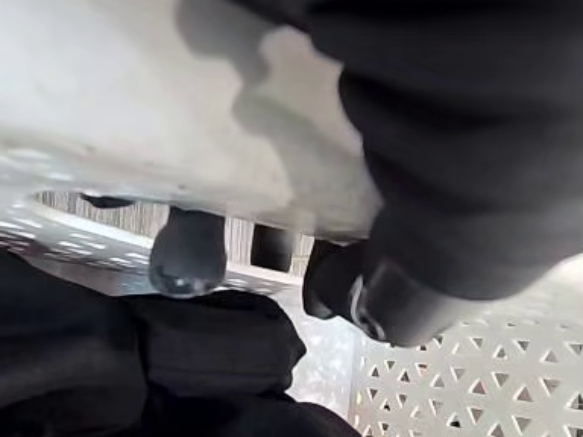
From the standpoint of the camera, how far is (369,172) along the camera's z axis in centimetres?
6.5

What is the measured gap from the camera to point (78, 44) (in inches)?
1.90

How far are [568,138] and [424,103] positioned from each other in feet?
0.047

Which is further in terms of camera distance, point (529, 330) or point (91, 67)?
point (529, 330)

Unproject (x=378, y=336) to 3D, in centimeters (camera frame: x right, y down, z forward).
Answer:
(1.7, 2.4, 9.2)

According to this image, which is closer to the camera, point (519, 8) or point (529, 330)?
point (519, 8)

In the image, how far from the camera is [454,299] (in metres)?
0.072

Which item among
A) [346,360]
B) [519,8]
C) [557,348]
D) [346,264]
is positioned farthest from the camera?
[346,360]

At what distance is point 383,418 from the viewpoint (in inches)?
9.01

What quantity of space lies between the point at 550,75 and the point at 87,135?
48 mm

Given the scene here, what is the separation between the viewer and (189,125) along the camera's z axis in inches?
2.24

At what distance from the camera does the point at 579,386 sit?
16.3 cm

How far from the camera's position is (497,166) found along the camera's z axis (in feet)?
0.166

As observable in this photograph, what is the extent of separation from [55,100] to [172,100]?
0.042ft

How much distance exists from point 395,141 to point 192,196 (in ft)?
0.106

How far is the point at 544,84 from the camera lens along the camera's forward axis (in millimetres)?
44

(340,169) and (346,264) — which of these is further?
(346,264)

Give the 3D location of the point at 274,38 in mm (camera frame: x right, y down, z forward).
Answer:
(-2, -22, 56)

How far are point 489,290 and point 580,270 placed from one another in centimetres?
4.8

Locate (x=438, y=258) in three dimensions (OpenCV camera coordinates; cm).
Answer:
(2.0, 0.6, 6.5)

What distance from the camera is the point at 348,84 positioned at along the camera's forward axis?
5.7cm

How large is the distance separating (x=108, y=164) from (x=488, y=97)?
4.5 centimetres

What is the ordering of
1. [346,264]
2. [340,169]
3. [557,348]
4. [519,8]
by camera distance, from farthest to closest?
[557,348], [346,264], [340,169], [519,8]
